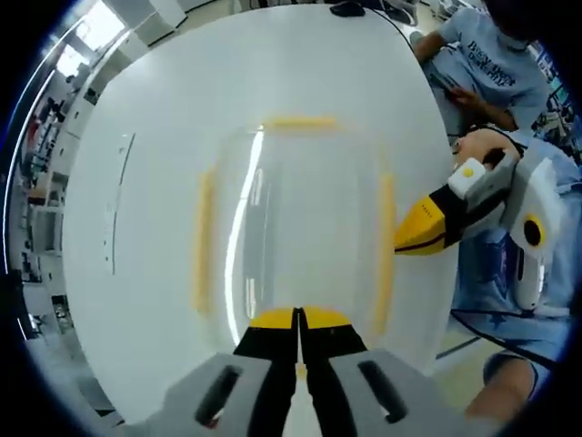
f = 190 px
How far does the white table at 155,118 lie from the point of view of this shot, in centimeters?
The depth is 22.2 cm.

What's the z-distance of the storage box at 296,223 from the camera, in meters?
Around 0.172 m.

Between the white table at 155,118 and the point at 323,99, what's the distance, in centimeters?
Roughly 26.9 cm.

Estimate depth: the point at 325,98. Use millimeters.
Approximately 184 mm.

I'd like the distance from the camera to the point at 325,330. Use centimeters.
The depth is 7.7 cm.

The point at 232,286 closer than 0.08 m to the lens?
no

